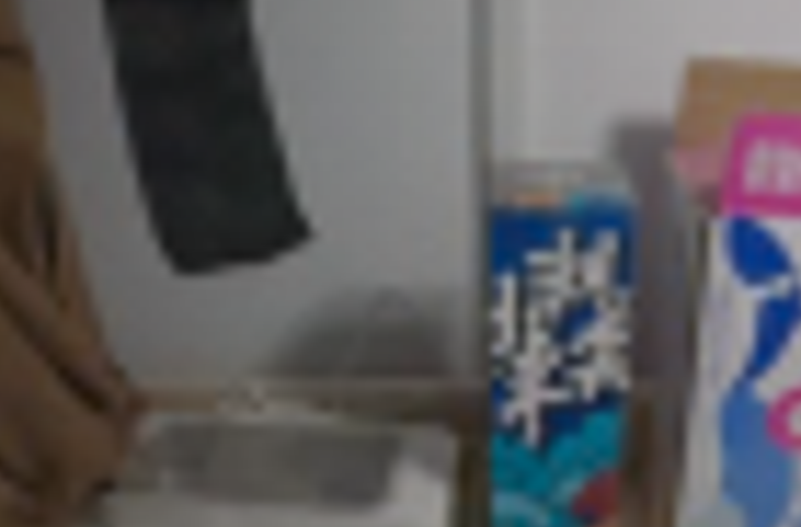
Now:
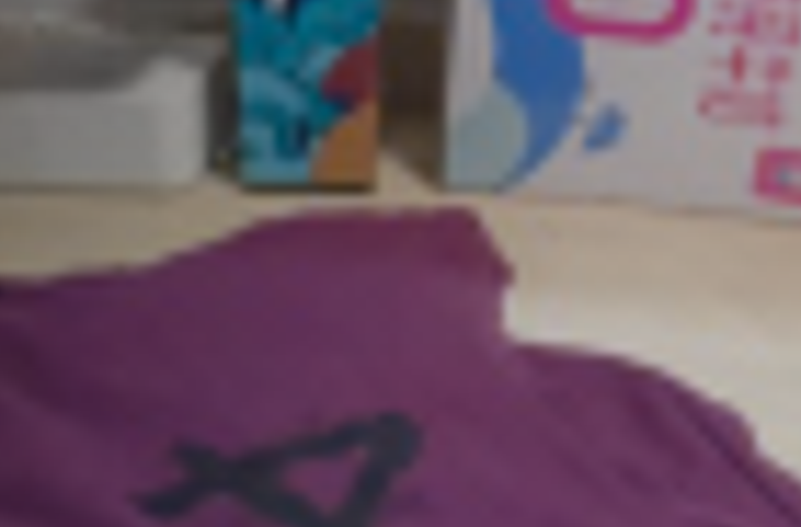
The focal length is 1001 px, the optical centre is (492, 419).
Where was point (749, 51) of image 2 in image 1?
out of view
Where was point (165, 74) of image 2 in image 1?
[414, 486]
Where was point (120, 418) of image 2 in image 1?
out of view
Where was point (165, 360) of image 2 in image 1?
out of view
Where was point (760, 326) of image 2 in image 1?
out of view
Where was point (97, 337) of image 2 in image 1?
out of view
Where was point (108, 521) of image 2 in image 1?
out of view
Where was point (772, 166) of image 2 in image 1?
out of view
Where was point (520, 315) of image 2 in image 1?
out of view
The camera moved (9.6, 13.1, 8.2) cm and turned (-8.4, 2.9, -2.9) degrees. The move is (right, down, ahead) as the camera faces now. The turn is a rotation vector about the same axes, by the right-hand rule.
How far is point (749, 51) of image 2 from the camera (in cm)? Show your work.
Match in image 1: out of view, so can't triangulate
Depth ~ 45.2 cm
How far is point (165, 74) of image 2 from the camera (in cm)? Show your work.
Match in image 1: (414, 486)
Lens distortion: too large to triangulate
Depth ~ 47.5 cm
